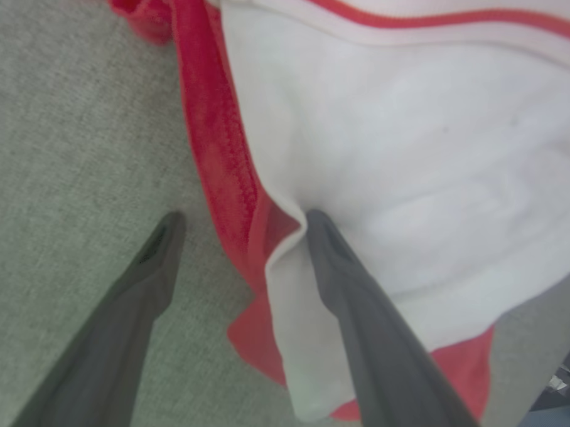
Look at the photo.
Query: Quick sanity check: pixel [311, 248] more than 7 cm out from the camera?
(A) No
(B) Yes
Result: B
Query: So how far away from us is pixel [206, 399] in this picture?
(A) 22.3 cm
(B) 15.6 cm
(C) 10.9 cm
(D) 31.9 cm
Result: C
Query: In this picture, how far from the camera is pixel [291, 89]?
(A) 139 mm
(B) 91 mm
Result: B
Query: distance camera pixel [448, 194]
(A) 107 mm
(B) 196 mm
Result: A
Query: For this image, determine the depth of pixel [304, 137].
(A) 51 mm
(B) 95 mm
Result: B
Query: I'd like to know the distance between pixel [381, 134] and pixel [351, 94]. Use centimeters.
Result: 1.6 cm.
